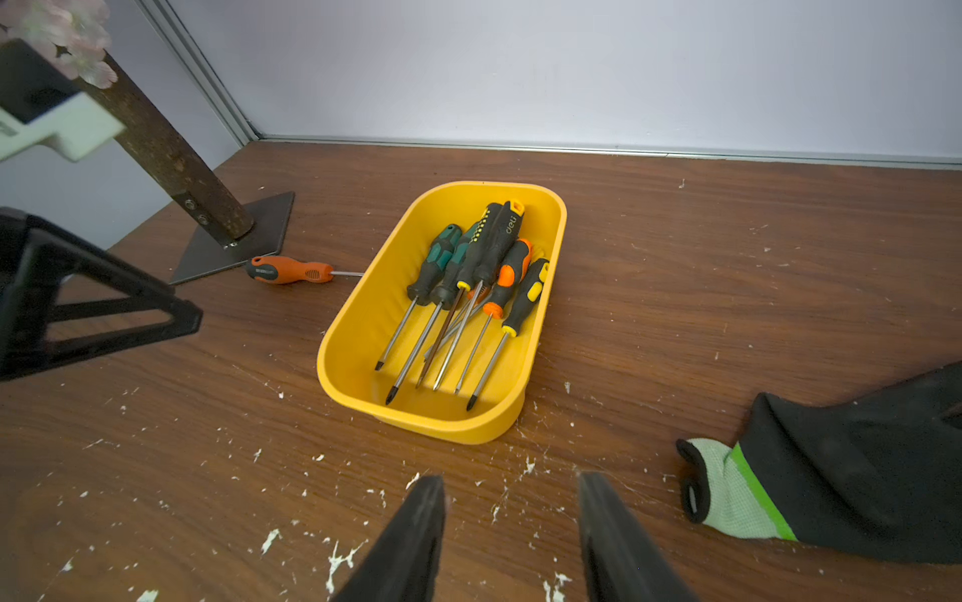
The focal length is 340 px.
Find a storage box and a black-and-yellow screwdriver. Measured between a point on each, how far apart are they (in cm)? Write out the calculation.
Storage box: at (419, 227), depth ≈ 37.5 cm
Black-and-yellow screwdriver: at (519, 318), depth ≈ 32.2 cm
Offset across the image ≈ 14.3 cm
Depth offset = 37.5 − 32.2 = 5.3 cm
Straight-line distance = √(offset across the image² + depth offset²) = √(14.3² + 5.3²) = 15.3 cm
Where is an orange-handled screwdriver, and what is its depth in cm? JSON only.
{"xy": [275, 270], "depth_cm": 40.2}
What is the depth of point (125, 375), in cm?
37.7
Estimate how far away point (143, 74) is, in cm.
56.8
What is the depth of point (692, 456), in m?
0.228
